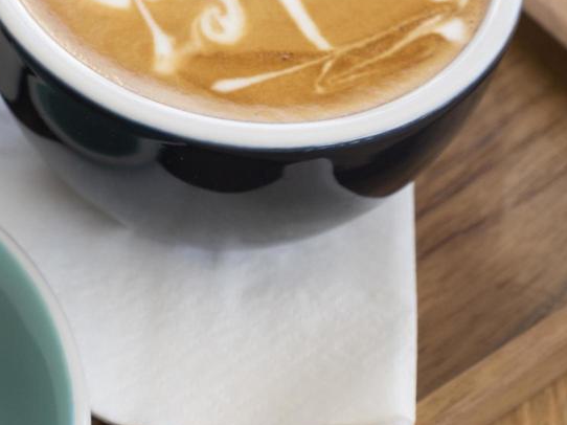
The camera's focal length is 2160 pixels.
Length of the straight line joining the white mug rim at <218, 124> and the black ceramic mug at <212, 148>?
Answer:
5mm
